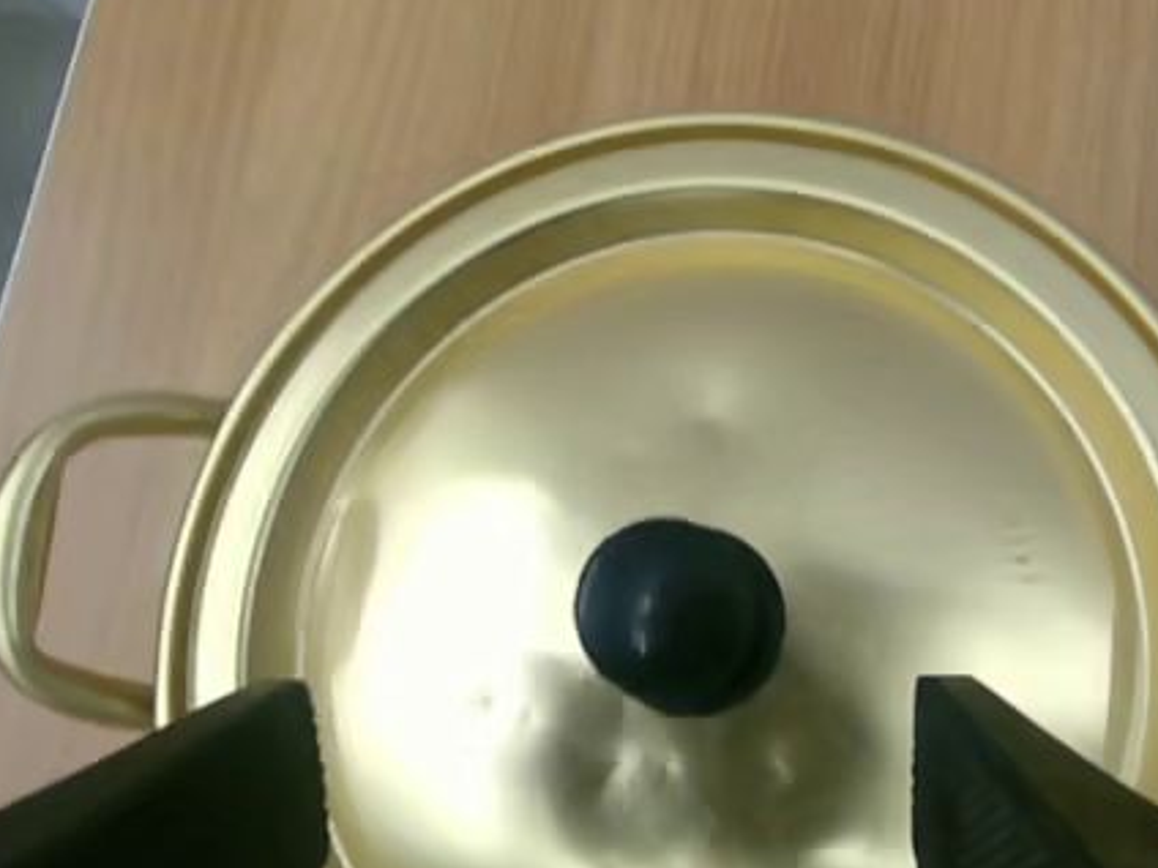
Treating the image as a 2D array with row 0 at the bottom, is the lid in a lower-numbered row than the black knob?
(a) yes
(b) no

(b) no

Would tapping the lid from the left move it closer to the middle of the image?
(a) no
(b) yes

(a) no

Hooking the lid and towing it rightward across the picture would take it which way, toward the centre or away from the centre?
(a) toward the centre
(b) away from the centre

(b) away from the centre

